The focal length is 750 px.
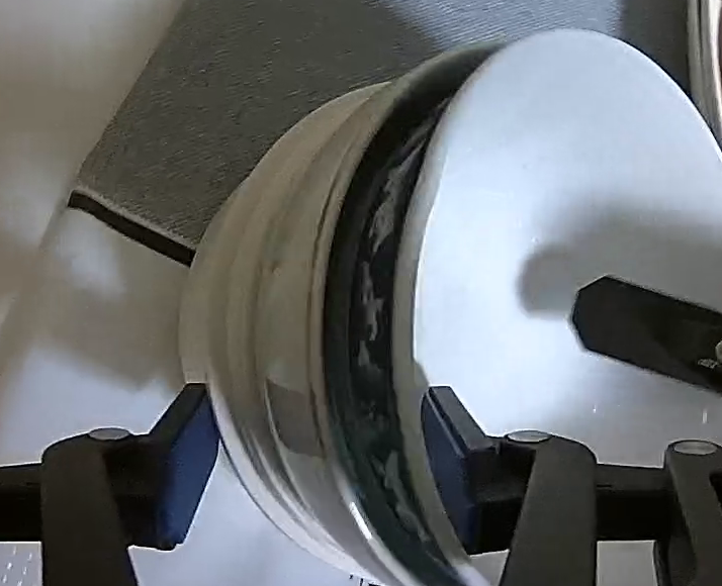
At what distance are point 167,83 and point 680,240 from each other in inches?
5.59

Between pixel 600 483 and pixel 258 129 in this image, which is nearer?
pixel 600 483

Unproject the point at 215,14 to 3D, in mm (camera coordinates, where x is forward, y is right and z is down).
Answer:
(210, -42, -81)

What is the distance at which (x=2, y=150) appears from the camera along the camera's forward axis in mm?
188

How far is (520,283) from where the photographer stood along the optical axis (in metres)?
0.164

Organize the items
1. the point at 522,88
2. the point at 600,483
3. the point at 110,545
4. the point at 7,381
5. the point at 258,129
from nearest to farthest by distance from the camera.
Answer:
the point at 110,545 < the point at 600,483 < the point at 522,88 < the point at 7,381 < the point at 258,129

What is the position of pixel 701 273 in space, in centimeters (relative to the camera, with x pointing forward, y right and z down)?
(16.7, 8.0, -0.3)

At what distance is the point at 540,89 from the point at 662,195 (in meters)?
0.041

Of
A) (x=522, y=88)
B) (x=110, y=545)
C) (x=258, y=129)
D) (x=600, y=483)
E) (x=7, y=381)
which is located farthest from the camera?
(x=258, y=129)

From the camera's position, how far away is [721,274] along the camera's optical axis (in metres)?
0.166

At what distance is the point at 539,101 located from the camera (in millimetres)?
148

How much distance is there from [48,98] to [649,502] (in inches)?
7.04

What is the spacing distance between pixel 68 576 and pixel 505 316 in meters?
0.115

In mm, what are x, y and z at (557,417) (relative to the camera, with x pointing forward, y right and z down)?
(173, 46, 30)

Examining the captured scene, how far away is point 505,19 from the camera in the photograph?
25.1cm

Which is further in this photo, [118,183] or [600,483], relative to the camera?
[118,183]

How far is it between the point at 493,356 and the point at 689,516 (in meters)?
0.088

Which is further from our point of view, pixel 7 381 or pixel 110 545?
pixel 7 381

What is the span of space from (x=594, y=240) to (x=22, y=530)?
0.424ft

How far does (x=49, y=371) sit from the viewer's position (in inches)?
7.43

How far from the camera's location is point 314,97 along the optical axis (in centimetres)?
22.2

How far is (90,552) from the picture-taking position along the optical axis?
7.2 centimetres

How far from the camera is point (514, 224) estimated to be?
0.522 feet
